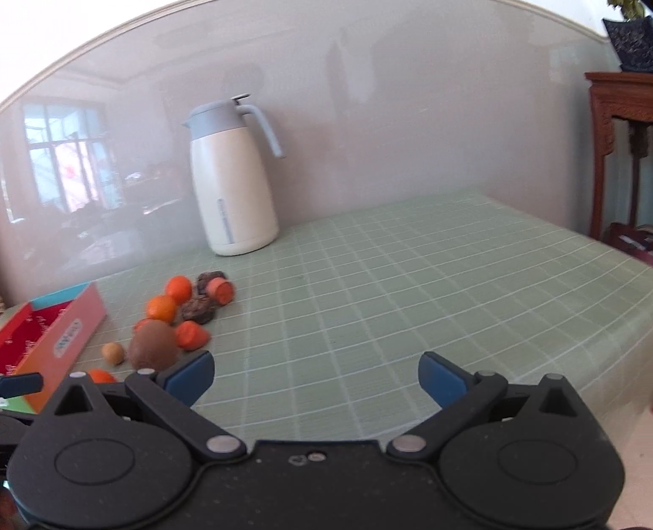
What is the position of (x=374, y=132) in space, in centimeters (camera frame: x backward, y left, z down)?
(-60.4, -9.9, -27.3)

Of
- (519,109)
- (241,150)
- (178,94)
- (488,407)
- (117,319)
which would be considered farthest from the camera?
(519,109)

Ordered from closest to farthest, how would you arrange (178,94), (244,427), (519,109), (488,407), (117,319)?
(488,407)
(244,427)
(117,319)
(178,94)
(519,109)

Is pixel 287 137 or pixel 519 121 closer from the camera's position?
pixel 287 137

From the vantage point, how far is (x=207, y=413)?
0.676 feet

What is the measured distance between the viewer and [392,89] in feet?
1.893

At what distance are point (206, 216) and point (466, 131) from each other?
23.14 inches

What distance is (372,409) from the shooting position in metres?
0.190

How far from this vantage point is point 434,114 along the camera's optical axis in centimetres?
60.7

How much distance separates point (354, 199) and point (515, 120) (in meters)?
0.486

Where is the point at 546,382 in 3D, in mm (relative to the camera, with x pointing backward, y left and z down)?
(-72, -66, 34)

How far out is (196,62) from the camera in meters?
0.494

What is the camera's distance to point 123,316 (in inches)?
15.06

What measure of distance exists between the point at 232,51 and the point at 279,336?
555mm

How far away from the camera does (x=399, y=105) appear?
0.591 meters

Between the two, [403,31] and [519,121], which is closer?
[403,31]

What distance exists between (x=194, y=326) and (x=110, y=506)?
27.8cm

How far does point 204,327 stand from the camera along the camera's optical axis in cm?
32.6

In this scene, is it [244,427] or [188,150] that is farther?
[188,150]

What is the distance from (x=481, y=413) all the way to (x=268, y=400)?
0.596 feet

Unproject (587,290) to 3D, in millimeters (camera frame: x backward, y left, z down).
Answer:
(-246, -274, 23)

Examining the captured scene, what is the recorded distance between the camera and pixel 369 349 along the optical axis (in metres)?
0.250

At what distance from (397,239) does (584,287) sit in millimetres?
279
